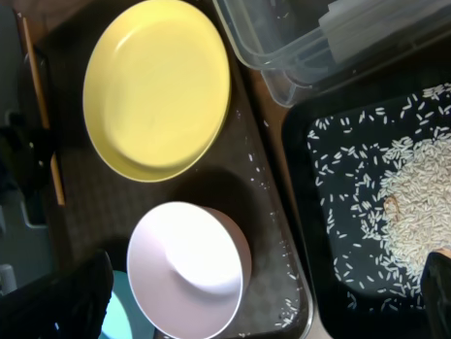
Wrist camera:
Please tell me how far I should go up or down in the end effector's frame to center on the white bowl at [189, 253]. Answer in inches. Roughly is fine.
down 5
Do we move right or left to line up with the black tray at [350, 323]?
right
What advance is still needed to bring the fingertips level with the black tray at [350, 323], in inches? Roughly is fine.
4
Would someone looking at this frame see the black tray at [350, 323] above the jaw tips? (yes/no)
No.
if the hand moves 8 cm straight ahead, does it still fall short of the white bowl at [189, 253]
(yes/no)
Yes.
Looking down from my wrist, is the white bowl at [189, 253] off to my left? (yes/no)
Yes.
